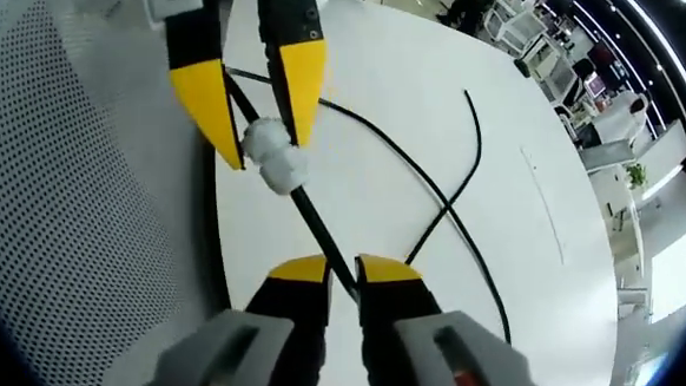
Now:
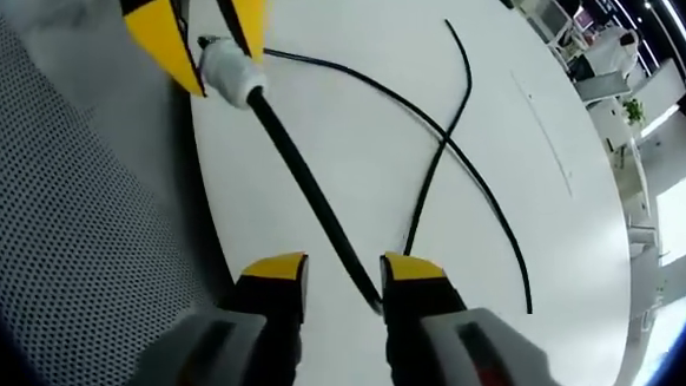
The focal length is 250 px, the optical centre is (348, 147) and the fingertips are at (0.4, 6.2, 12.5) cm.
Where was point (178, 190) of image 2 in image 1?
[186, 210]
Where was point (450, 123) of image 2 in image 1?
[454, 192]
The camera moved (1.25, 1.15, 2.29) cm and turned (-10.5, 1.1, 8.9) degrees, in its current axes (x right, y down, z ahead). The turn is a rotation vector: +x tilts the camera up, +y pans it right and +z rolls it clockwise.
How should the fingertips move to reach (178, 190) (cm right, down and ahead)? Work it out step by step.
Match in image 1: (186, 210)
Lens distortion: too large to triangulate
Depth ≈ 18.2 cm
Right of the camera ≈ -15.0 cm
Down from the camera ≈ 3.8 cm
Offset = (right, down, depth) - fingertips = (-15.0, 3.8, 18.2) - (0.4, 6.2, 12.5) = (-15.4, -2.4, 5.7) cm
Between the fingers? no
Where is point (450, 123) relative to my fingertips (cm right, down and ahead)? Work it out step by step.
Match in image 1: (454, 192)
Lens distortion: small
Corrected for the turn = (454, 192) rotated by (10.5, -1.1, -8.9) degrees = (449, 130)
Parallax in y = 130 - 123 = 7 px, too small to triangulate
Depth ≈ 30.5 cm
Right of the camera ≈ 13.4 cm
Down from the camera ≈ -3.2 cm
Offset = (right, down, depth) - fingertips = (13.4, -3.2, 30.5) - (0.4, 6.2, 12.5) = (13.0, -9.4, 18.0) cm
Between the fingers? no
